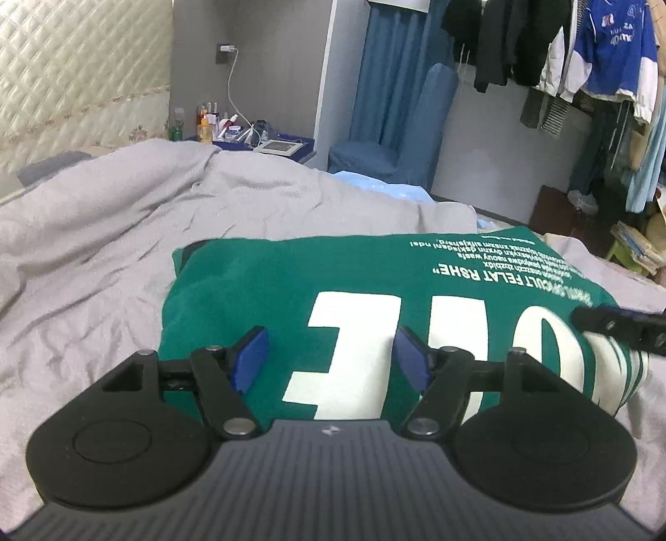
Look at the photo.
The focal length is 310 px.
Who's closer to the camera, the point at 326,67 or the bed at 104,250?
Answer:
The bed at 104,250.
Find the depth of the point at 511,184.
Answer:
Approx. 192.3 cm.
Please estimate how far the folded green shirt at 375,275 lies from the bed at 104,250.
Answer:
Approx. 38.7 cm.
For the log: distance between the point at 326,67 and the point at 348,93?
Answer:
Approx. 52.7 cm.
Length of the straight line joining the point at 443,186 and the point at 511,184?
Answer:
Approx. 52.4 cm.
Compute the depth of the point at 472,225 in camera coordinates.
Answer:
Approx. 48.3 cm.
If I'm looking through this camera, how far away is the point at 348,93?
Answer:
Approx. 153.4 cm.
